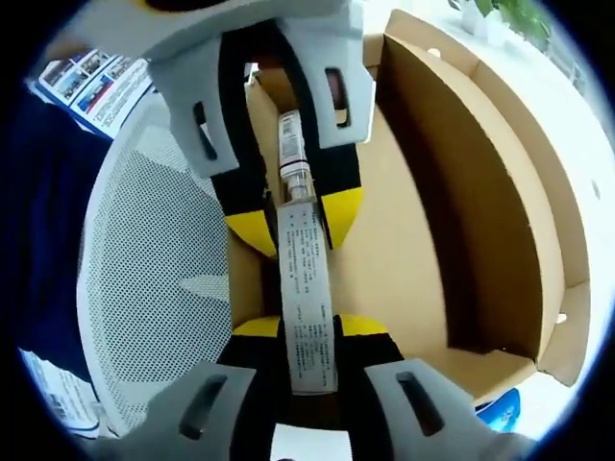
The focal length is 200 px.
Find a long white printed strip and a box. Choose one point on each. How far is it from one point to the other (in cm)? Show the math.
Long white printed strip: at (304, 274), depth ≈ 10.9 cm
Box: at (462, 254), depth ≈ 12.3 cm
Offset across the image ≈ 12.2 cm
Depth offset = 12.3 - 10.9 = 1.4 cm
Total distance = √(offset across the image² + depth offset²) = √(12.2² + 1.4²) = 12.3 cm
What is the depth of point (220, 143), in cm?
7.4
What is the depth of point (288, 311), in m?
0.106
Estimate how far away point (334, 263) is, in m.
0.166
